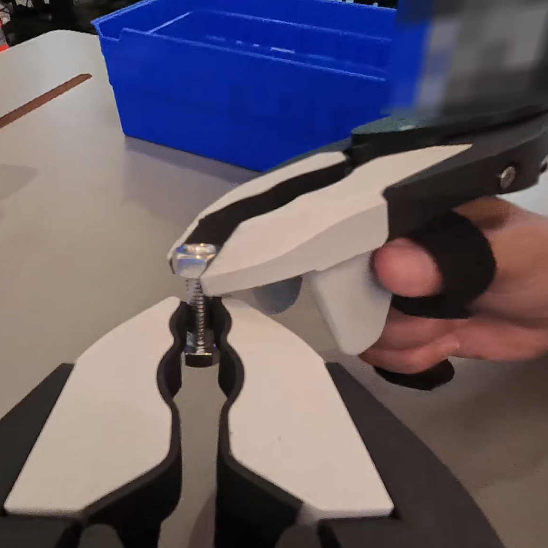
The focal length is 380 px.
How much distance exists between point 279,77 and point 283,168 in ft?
0.646

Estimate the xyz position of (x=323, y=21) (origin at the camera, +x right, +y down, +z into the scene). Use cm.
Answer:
(4.7, -28.0, 49.9)

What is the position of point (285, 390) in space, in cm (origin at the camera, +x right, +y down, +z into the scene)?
(0.2, 2.7, 8.6)

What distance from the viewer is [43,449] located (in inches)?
2.44

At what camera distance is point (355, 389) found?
0.089m

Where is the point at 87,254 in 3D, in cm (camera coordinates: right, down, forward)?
(-14.8, -1.5, 28.7)

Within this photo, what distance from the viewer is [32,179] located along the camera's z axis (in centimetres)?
34.7

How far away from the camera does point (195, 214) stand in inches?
13.56

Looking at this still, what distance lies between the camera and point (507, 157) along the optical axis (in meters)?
0.126

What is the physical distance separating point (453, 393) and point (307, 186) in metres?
0.170

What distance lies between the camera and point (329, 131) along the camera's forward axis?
35.8cm

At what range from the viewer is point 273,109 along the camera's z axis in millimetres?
360

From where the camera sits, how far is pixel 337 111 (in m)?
0.345

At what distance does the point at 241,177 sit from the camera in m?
0.400
